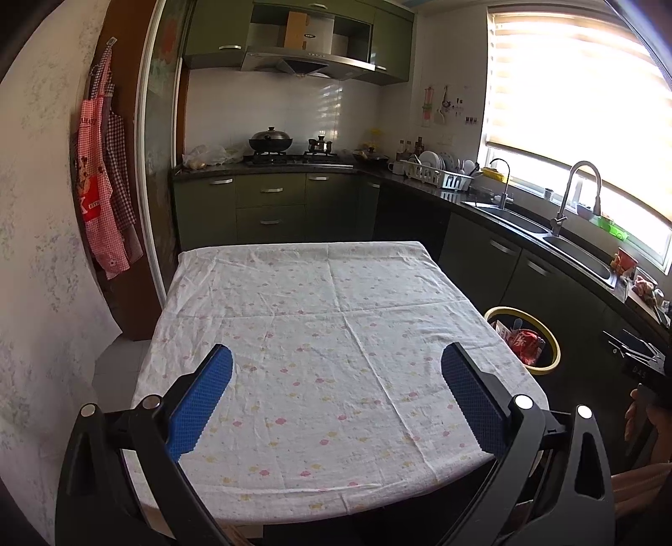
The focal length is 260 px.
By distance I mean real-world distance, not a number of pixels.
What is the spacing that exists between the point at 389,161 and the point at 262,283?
1.798m

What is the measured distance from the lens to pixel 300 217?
68.44 inches

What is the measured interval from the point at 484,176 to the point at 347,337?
60.92 inches

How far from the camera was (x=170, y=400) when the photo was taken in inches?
2.60

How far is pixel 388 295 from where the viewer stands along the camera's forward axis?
0.497 metres

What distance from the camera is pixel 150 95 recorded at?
0.712 m

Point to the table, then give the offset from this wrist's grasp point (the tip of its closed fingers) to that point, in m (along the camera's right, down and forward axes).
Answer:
(319,303), offset (-0.024, 0.011, 0.327)

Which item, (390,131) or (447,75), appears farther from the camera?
(390,131)

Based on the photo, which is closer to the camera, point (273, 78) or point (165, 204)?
point (165, 204)

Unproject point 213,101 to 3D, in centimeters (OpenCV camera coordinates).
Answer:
(-91.8, -134.4, 149.0)

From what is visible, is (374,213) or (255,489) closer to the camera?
(255,489)

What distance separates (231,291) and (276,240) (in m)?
1.340

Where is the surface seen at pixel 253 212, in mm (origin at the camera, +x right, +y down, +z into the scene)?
(-524, -421, 1591)

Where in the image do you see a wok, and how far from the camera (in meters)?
(271, 143), 1.556 meters

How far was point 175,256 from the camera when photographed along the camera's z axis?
1417 millimetres

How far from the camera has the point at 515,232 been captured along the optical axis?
30.82 inches

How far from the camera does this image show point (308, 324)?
1.330ft

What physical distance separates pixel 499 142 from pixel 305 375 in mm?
1764

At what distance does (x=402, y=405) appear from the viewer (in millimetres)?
285
